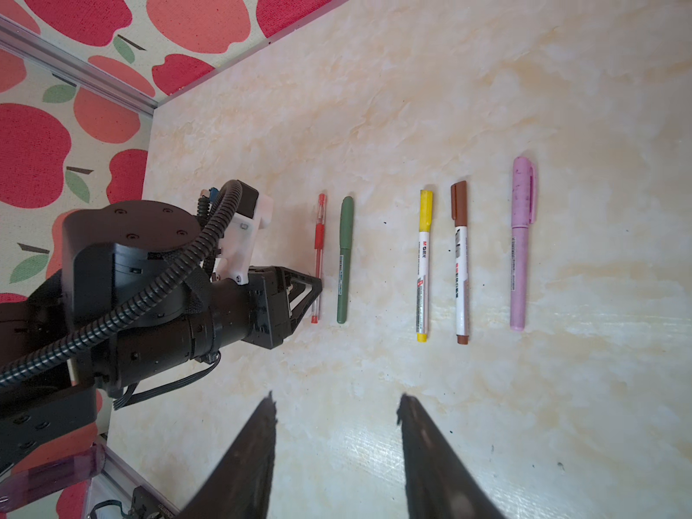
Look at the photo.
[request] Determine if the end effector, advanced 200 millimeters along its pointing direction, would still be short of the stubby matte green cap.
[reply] Yes
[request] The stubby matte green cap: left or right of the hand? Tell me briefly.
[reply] Right, as far as I can tell.
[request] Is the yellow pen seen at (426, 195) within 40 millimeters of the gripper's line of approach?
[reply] No
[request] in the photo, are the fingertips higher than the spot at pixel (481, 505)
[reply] Yes.
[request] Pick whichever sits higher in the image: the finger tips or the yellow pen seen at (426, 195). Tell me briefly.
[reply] The yellow pen seen at (426, 195) is higher in the image.
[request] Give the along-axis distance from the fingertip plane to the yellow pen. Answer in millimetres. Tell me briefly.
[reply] Around 219 millimeters forward.
